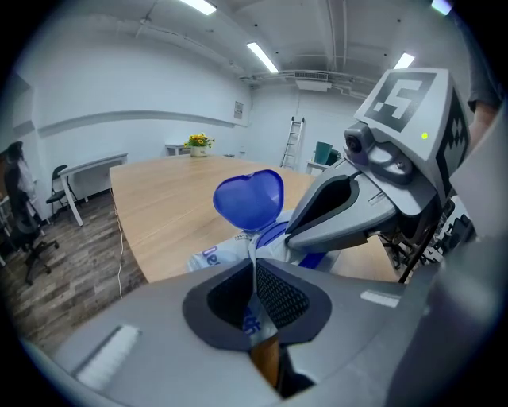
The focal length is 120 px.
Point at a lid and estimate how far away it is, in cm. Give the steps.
Position in the image: (251, 201)
Edges: (217, 210), (283, 194)
Span in pixels = √((283 − 217)² + (210 − 194)²) = 68 px
Real span ≈ 9.0 cm
Depth = focal length × real span / span in pixels = 120 × 9.0 / 68 = 15.9 cm
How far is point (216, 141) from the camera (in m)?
3.37
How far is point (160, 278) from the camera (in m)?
0.10
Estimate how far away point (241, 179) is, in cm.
16.3
